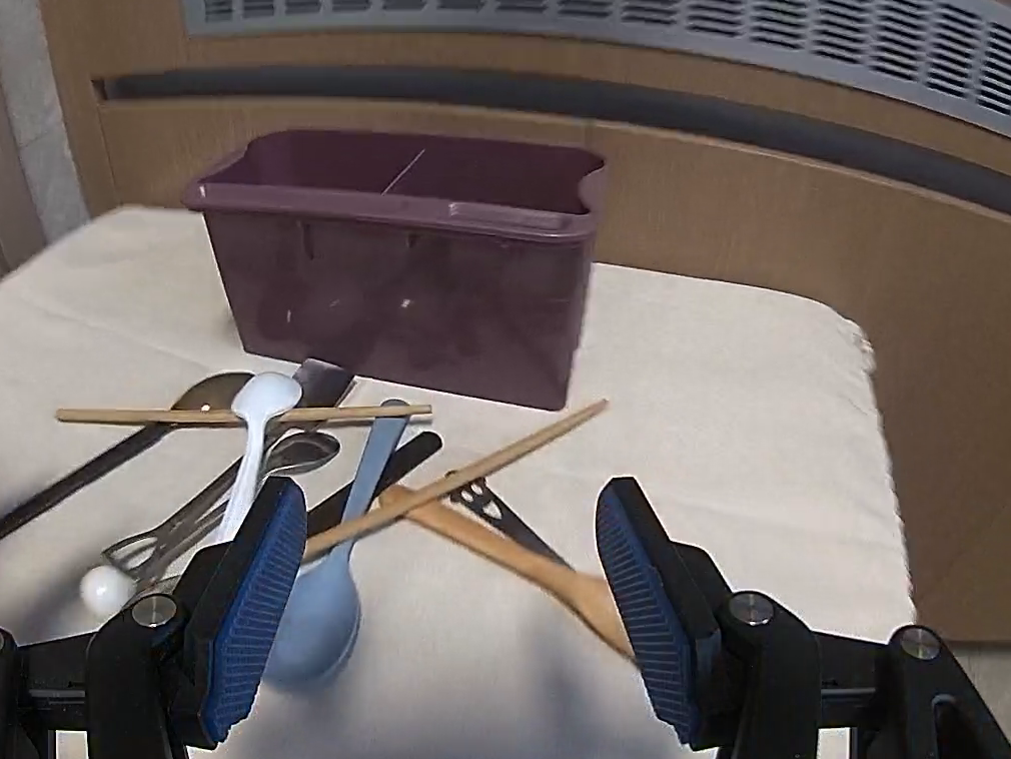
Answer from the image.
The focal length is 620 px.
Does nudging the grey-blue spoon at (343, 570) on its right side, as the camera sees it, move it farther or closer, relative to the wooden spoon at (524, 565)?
farther

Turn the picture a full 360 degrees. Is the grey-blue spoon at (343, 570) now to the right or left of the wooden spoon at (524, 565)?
left

